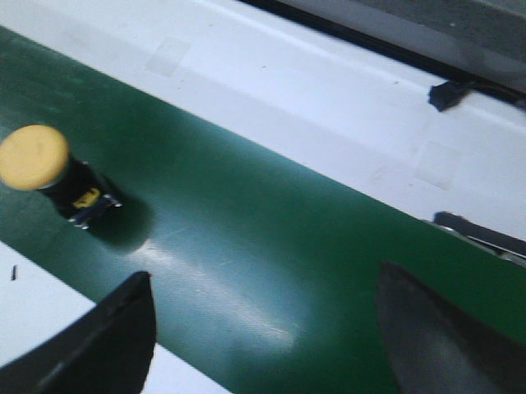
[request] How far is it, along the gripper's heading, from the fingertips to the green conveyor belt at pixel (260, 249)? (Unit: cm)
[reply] 13.1 cm.
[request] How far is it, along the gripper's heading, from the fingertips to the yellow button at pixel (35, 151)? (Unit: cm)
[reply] 10.5 cm.
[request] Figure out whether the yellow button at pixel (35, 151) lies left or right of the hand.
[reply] Should be left.
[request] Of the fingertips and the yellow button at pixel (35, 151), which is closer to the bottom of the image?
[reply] The fingertips are closer to the bottom edge than the yellow button at pixel (35, 151).
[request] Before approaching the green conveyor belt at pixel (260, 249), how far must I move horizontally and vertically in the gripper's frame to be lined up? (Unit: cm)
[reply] Shift 0.3 cm left and 5.8 cm down.
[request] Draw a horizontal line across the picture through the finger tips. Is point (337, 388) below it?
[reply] Yes.
